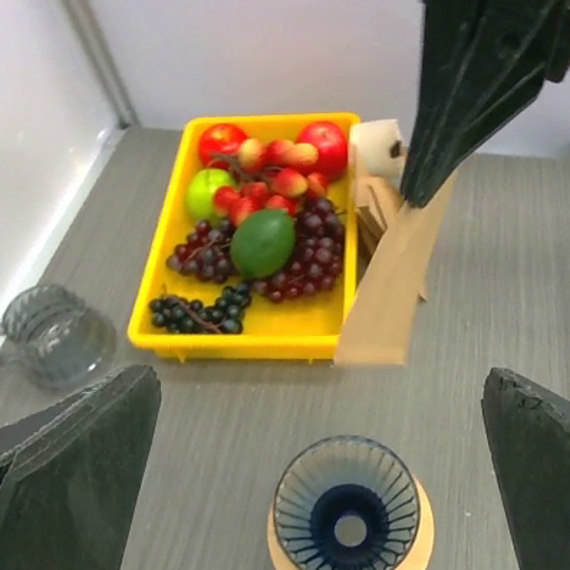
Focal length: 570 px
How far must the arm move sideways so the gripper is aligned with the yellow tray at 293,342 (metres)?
left 0.034 m

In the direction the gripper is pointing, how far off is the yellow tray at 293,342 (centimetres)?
about 27.1 cm

